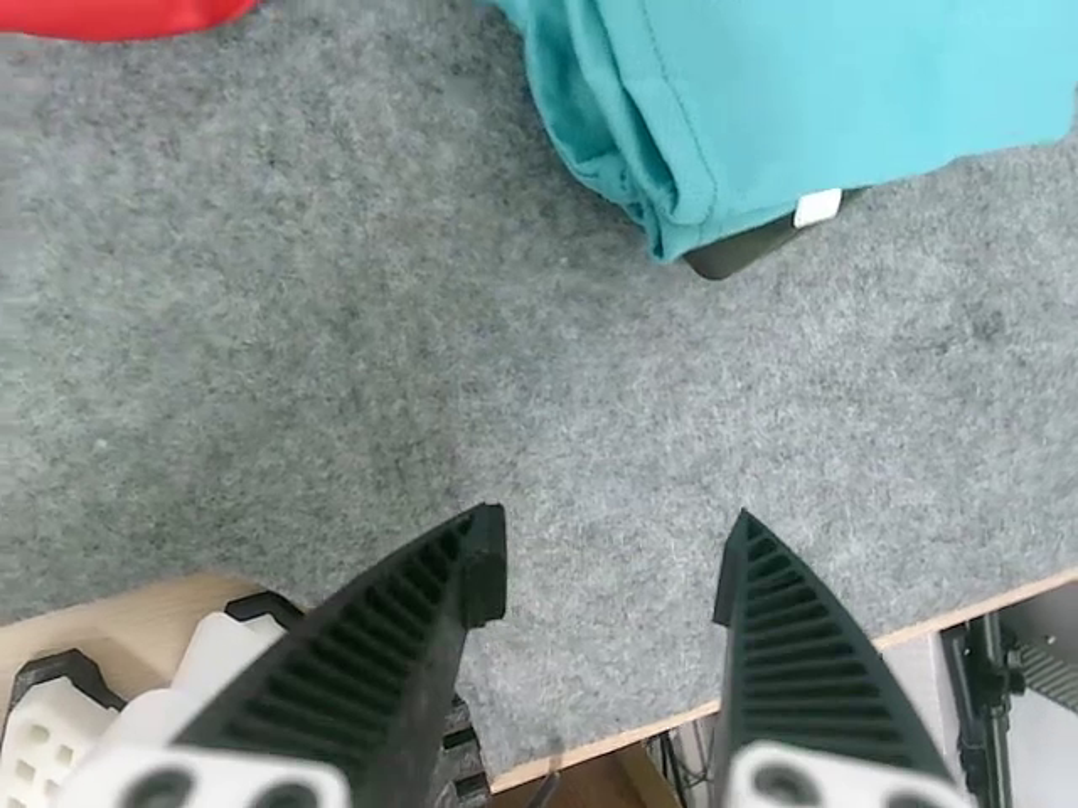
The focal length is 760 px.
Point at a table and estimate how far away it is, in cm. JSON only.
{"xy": [255, 337], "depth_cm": 21.0}
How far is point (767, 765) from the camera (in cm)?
7.5
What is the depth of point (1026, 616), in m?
0.985
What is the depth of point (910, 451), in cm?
27.1
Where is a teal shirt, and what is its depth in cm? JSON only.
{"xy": [792, 86], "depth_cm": 19.2}
